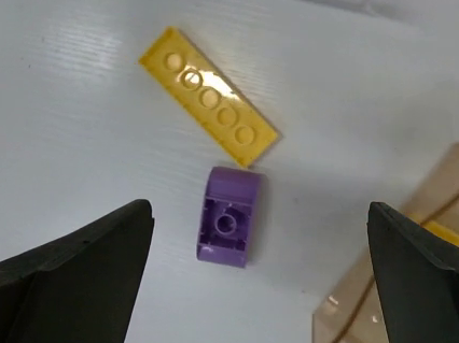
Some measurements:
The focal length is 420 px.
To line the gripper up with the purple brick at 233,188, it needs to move 0.020 m left.
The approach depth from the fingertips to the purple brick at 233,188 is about 0.070 m.
